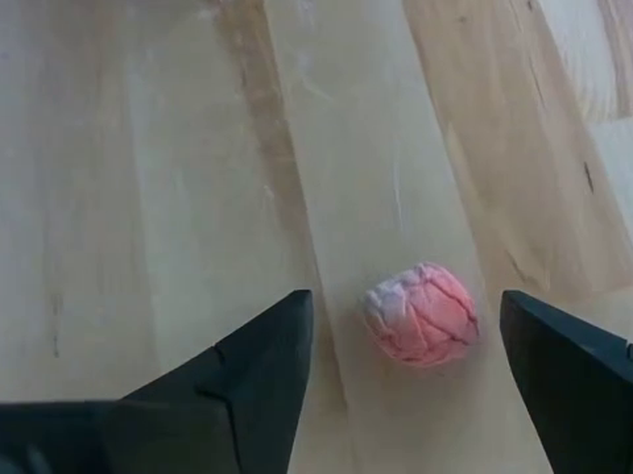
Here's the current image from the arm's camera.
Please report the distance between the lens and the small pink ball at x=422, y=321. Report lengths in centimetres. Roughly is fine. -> 10 cm
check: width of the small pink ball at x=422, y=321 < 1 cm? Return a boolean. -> false
